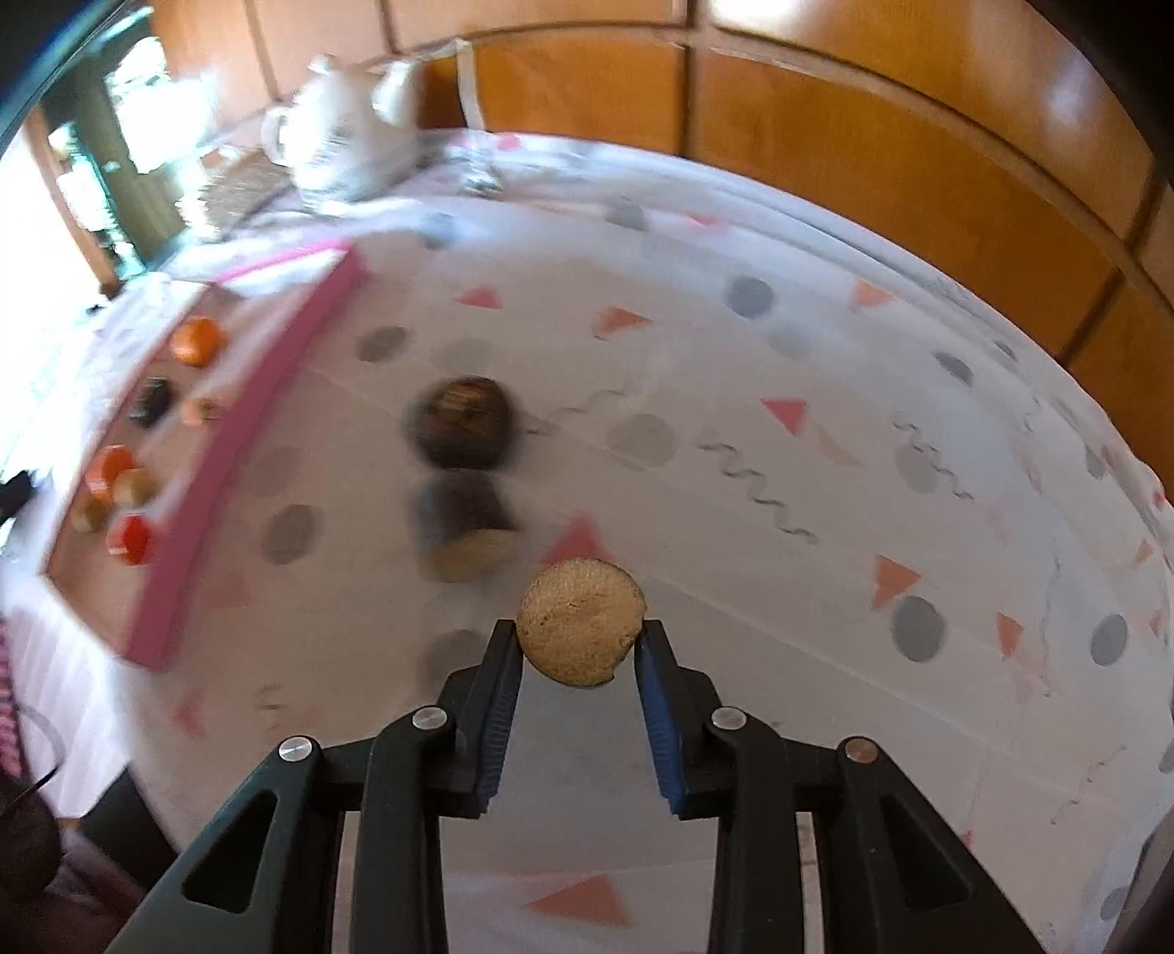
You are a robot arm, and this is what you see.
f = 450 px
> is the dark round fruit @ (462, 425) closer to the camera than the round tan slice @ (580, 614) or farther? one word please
farther
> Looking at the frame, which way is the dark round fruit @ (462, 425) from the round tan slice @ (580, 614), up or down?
up
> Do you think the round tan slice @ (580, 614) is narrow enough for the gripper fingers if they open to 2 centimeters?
no
